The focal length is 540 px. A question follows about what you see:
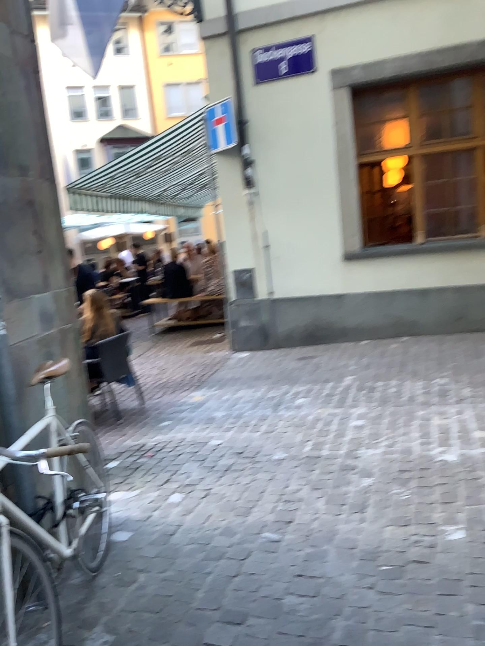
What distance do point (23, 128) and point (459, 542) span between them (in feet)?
8.61

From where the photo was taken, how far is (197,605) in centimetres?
204

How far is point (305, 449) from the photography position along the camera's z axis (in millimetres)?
3576

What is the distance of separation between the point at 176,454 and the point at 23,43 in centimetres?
267

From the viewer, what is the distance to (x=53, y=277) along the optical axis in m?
2.58

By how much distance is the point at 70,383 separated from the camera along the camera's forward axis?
2680mm

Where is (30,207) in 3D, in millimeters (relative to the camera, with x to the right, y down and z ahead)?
(-954, -493, 2428)

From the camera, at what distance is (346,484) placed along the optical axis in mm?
2973

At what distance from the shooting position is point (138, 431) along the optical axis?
15.0ft

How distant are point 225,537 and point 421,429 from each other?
1.71 metres

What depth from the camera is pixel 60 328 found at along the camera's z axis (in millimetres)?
2643

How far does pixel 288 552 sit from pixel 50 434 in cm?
115

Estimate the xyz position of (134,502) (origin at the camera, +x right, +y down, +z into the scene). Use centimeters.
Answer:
(-61, 106, 306)

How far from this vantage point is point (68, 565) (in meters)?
2.40

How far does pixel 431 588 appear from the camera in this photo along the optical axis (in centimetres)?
202

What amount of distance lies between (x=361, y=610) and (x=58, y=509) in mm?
1222

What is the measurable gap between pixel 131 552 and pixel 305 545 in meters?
0.81

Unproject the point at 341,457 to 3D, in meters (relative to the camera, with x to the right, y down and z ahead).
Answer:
(0.62, 0.88, 3.37)
